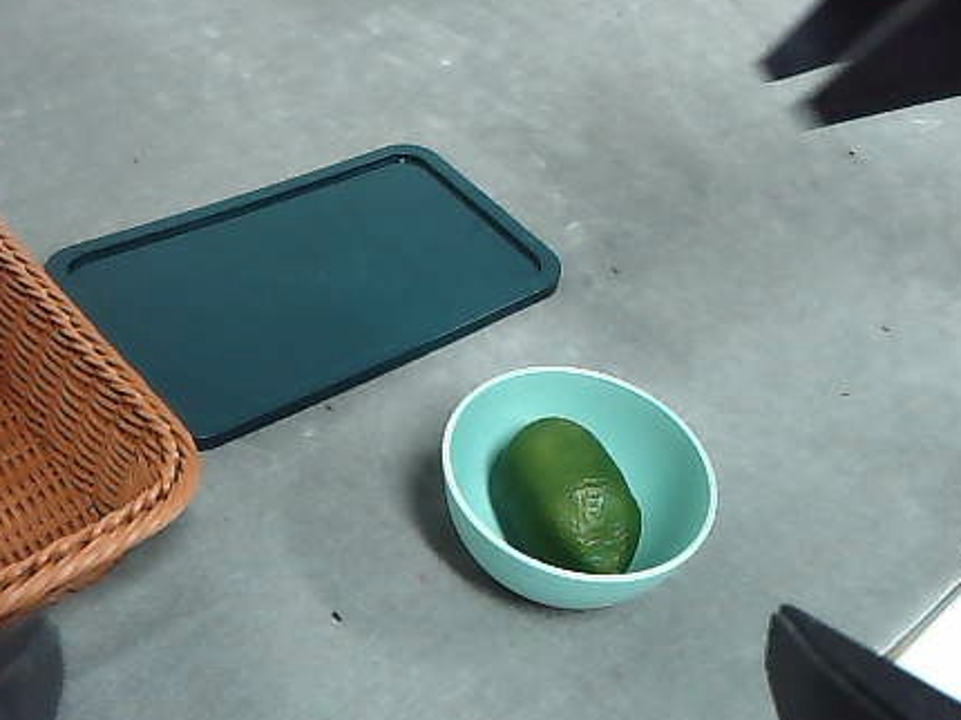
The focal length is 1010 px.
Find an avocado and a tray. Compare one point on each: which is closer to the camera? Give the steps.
Avocado: at (564, 501), depth ≈ 43.8 cm
Tray: at (264, 300), depth ≈ 56.1 cm
Compare the depths: 43.8 < 56.1
Closer to the camera: avocado
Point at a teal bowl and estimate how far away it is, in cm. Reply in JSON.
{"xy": [653, 446], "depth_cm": 47.1}
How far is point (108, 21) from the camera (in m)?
0.743
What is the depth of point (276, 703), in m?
0.407
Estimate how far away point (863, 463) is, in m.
0.540
